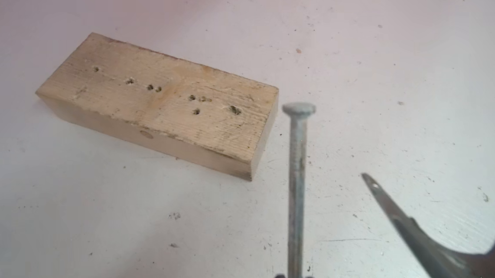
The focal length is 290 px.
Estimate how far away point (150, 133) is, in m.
0.25
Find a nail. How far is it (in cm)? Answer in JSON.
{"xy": [297, 188], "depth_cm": 7.5}
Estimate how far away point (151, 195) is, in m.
0.26
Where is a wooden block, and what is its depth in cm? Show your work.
Pixel: (161, 103)
Opposite edges: (143, 146), (171, 56)
Size in pixels = sqrt((171 - 143)^2 + (146 - 56)^2) = 94 px
Real size ≈ 8.6 cm
Distance from the camera = focal length * real size / size in pixels = 290 * 8.6 / 94 = 26.5 cm
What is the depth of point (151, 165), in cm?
27.0
